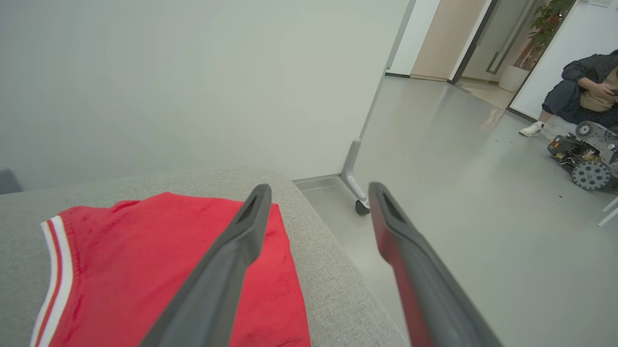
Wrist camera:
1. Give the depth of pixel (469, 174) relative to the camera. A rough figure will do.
Roughly 66 in.
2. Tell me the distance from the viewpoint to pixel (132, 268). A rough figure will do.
Its depth is about 8 in.
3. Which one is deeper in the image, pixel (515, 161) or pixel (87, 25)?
Probably pixel (515, 161).
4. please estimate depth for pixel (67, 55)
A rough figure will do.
Roughly 17 in.
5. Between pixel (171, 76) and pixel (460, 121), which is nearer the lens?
That's pixel (171, 76).
